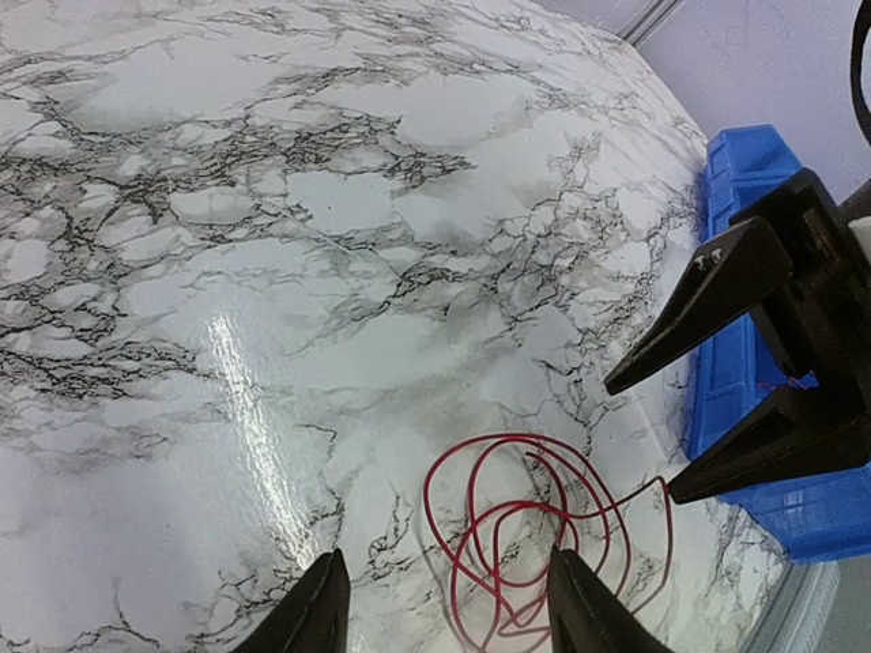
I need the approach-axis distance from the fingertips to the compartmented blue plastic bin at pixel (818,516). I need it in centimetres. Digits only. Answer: 10.0
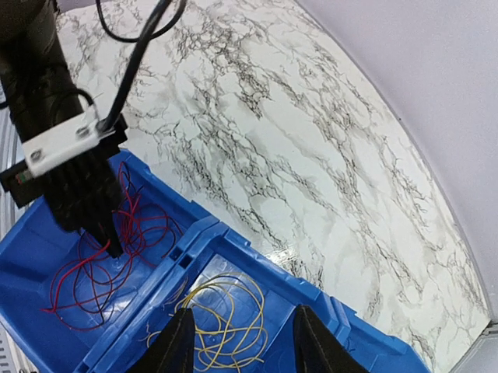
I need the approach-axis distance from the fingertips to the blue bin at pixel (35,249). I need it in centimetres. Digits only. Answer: 11.5
